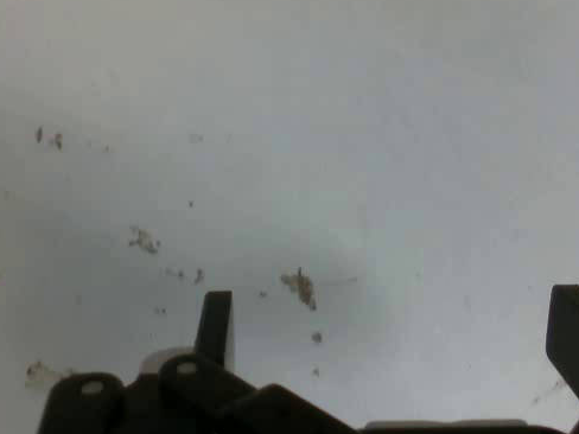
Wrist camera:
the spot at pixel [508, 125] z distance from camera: 0.32 m.
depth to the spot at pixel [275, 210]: 0.31 m.
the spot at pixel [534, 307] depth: 0.30 m.
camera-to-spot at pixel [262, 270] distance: 0.30 m.
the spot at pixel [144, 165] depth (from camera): 0.31 m.
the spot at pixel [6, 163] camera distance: 0.30 m.
